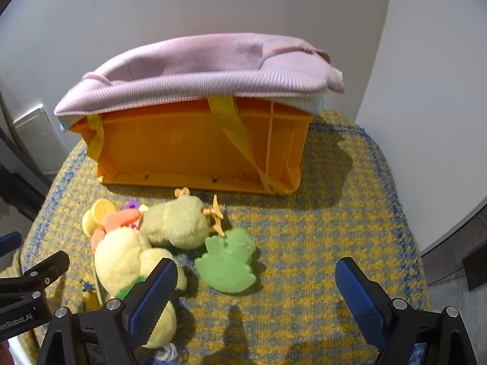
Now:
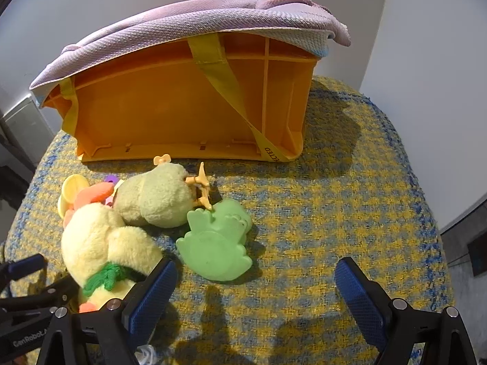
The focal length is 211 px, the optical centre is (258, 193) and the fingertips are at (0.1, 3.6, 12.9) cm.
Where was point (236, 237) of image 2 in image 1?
[244, 258]
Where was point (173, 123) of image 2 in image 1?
[189, 158]
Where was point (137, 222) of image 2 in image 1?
[161, 243]
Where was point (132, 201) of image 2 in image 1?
[158, 226]
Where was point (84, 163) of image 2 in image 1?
[104, 184]
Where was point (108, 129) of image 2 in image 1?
[129, 157]
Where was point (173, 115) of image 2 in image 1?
[190, 152]
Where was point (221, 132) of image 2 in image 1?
[230, 168]
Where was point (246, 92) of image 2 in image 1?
[253, 140]
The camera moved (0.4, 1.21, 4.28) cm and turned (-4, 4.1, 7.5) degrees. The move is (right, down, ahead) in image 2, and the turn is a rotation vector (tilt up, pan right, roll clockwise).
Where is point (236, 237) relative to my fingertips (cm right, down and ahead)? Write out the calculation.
In image 1: (244, 258)
Lens distortion: small
With the camera's turn undone = (244, 258) rotated by (4, -4.1, -7.5) degrees = (237, 245)
Shift in y = 245 - 237 = 8 px, too small to triangulate
Depth ≈ 13.3 cm
Right of the camera = (x - centre x) * depth / focal length = (236 - 258) * 13.3 / 211 = -1.4 cm
Down from the camera = (y - centre y) * depth / focal length = (237 - 193) * 13.3 / 211 = 2.8 cm
Offset = (right, down, depth) - fingertips = (-1.4, 2.8, 13.3) - (0.1, 3.6, 12.9) = (-1.5, -0.8, 0.4) cm
Between the fingers? maybe
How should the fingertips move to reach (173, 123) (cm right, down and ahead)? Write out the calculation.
In image 1: (189, 158)
Lens distortion: too large to triangulate
Depth ≈ 18.4 cm
Right of the camera ≈ -8.2 cm
Down from the camera ≈ -6.8 cm
Offset = (right, down, depth) - fingertips = (-8.2, -6.8, 18.4) - (0.1, 3.6, 12.9) = (-8.3, -10.4, 5.5) cm
Between the fingers? no
